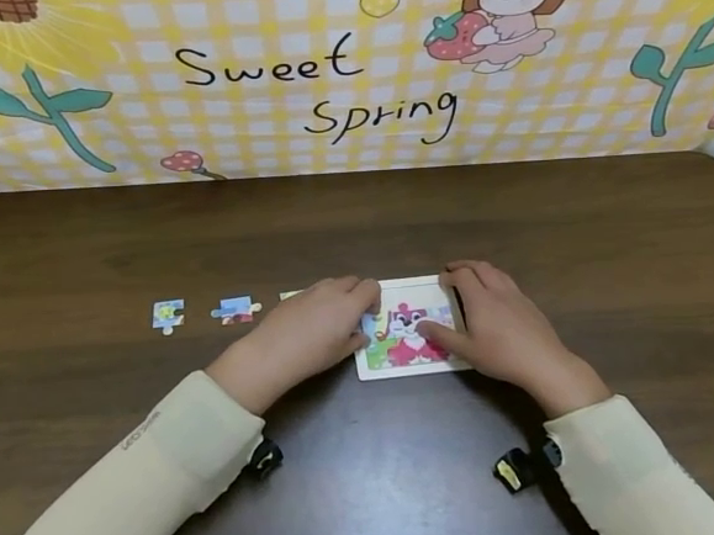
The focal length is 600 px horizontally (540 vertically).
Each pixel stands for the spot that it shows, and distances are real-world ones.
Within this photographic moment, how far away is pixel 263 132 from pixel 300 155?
0.232 feet

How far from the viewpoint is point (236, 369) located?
1.470 feet

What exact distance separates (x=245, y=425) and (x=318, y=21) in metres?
0.35

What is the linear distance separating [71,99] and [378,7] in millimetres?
304

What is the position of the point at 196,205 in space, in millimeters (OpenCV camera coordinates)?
(-186, -79, 685)

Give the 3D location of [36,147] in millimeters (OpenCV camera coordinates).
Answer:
(-338, -140, 604)

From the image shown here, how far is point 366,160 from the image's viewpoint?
0.69 meters

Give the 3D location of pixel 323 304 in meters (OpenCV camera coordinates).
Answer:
(-0.028, 0.033, 0.498)

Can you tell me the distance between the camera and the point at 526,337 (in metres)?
0.51

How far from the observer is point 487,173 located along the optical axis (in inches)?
28.73

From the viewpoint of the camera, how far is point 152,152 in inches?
24.72

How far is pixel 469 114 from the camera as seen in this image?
626mm

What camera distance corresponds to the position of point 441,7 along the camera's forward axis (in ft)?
1.57

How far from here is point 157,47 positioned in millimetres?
473

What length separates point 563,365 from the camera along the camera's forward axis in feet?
1.63

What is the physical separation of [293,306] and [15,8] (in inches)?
13.43
